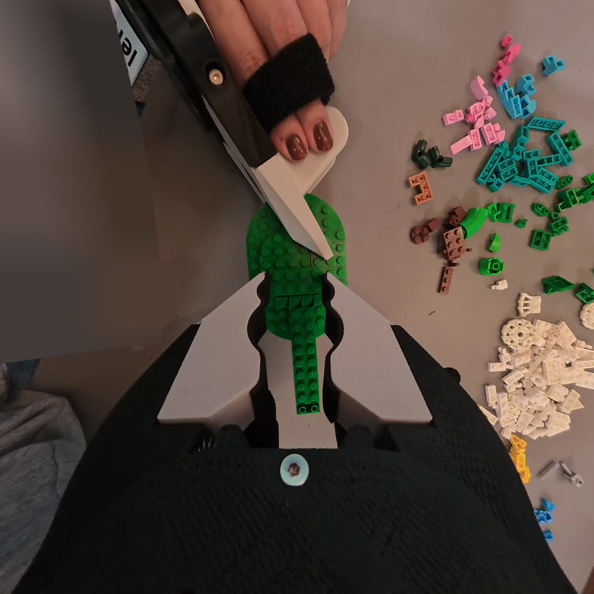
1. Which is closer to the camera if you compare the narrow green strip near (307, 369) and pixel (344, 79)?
the narrow green strip near (307, 369)
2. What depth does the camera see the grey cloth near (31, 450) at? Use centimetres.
19.8 centimeters
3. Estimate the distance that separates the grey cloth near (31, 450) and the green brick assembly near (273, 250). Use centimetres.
25.1 centimeters
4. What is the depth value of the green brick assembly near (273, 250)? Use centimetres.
15.4 centimeters
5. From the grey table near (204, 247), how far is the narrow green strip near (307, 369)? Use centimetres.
12.6 centimeters
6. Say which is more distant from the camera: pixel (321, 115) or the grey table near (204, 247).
the grey table near (204, 247)
